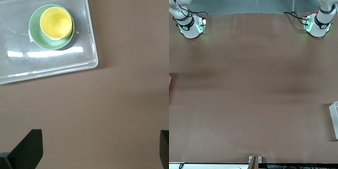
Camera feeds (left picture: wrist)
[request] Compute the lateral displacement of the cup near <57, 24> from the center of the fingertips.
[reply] Approximately 0.143 metres to the left.
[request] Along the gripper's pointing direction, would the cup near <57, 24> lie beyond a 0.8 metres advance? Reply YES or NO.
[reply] NO
